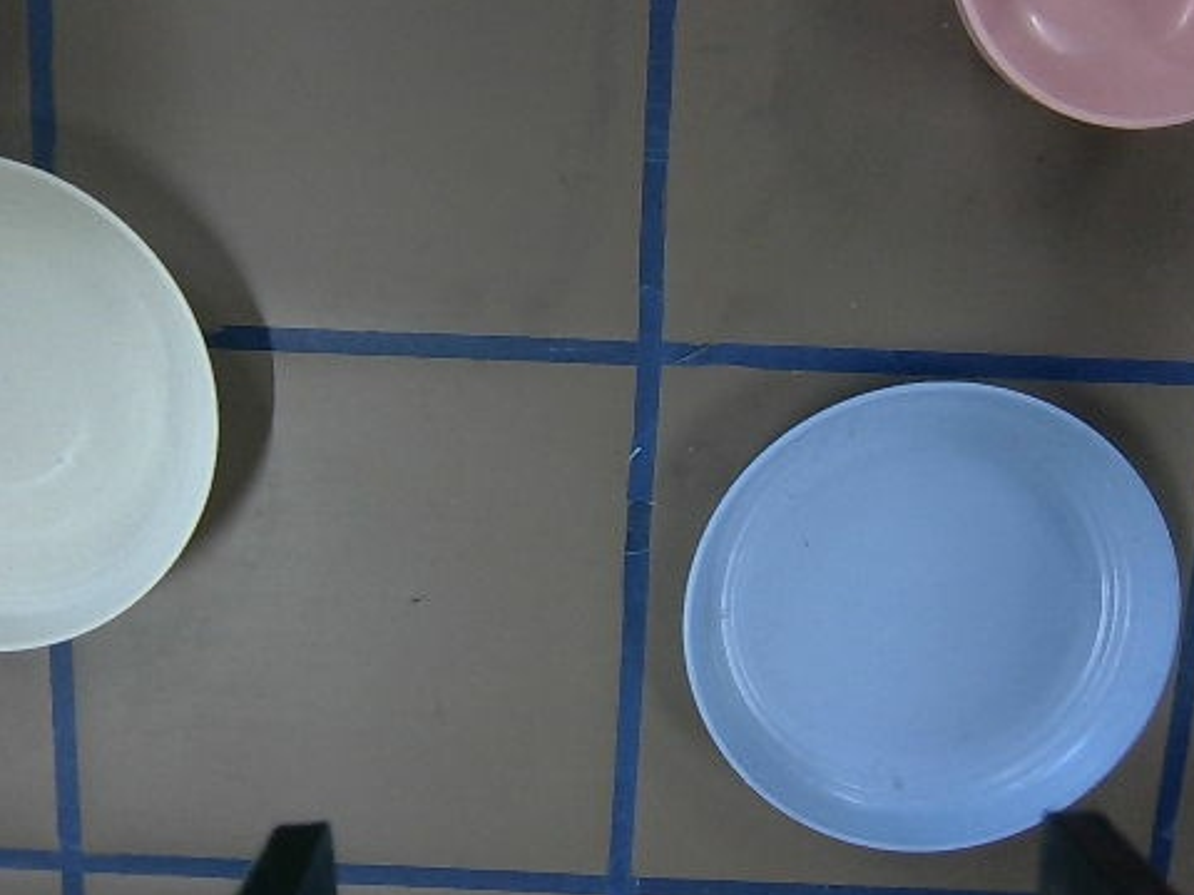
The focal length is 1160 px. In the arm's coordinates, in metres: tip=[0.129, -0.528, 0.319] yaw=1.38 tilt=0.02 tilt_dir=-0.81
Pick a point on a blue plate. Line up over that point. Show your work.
Blue plate: pixel (934, 600)
Where the gripper would land: (637, 479)
Gap right in the image ≈ 0.124 m
Gap up in the image ≈ -0.055 m
Image right, in the arm's axes = (cos(yaw), sin(yaw)) = (cos(1.38), sin(1.38)) = (0.190, 0.982)
Image up, in the arm's axes = (-sin(yaw), cos(yaw)) = (-0.982, 0.190)
Move = gap right × image right + gap up × image up = 0.124 × (0.190, 0.982) + (-0.055) × (-0.982, 0.190) = (0.078, 0.111) m
Goal = tip + move = (0.129, -0.528) + (0.078, 0.111) = (0.207, -0.417) m
Length of the move = √(0.078² + 0.111²) = 0.136 m
Already lined up (within 0.02 m)? 0.136 ≥ 0.02, so no
